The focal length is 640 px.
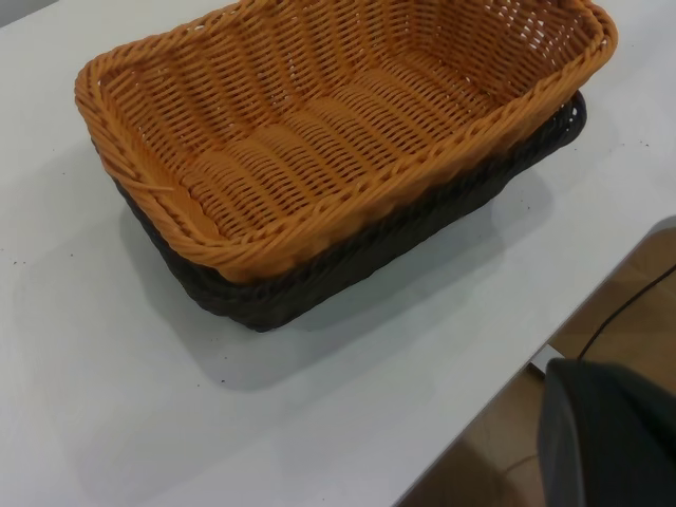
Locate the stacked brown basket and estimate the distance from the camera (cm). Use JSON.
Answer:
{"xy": [326, 128], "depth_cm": 49.0}

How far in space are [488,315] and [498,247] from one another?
6.3 cm

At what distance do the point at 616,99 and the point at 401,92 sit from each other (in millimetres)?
230

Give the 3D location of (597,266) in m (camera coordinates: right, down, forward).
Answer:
(0.194, 0.004, 0.500)

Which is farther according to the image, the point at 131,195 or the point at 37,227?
the point at 37,227

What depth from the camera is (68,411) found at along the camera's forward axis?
1.394ft

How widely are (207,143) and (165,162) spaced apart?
37 millimetres

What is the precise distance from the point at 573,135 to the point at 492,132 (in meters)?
0.103

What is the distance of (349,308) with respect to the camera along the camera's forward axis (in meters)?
0.474

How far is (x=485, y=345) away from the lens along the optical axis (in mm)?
460

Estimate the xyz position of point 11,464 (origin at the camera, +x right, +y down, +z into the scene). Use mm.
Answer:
(-207, 126, 404)

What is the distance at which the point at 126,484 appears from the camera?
0.400 m

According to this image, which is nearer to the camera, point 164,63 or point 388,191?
point 388,191

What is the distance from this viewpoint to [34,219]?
0.511m

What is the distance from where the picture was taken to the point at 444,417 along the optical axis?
42.9cm

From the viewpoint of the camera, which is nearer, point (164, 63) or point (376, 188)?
point (376, 188)

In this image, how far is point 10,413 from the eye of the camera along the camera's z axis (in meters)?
0.423

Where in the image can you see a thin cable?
(624, 306)

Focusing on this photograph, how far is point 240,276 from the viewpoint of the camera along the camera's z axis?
0.357m
